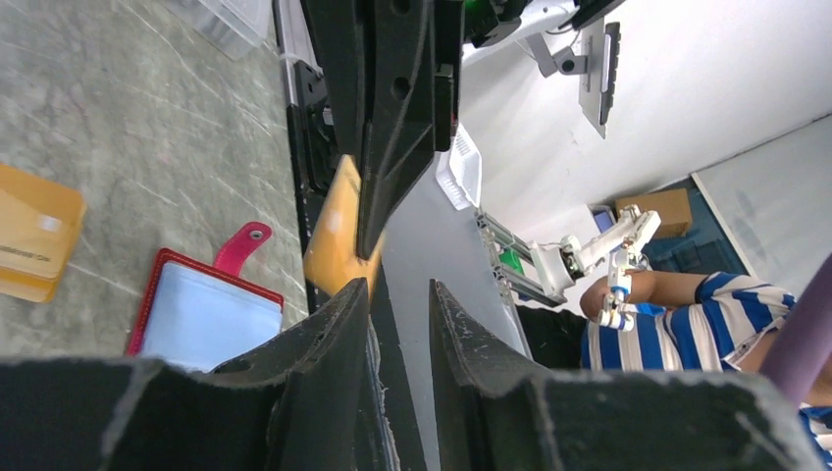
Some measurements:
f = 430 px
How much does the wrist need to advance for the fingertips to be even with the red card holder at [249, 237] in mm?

Around 117mm

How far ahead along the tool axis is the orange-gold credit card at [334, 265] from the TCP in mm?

Around 22mm

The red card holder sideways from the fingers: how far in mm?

118mm left

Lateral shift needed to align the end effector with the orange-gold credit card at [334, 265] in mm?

28mm left

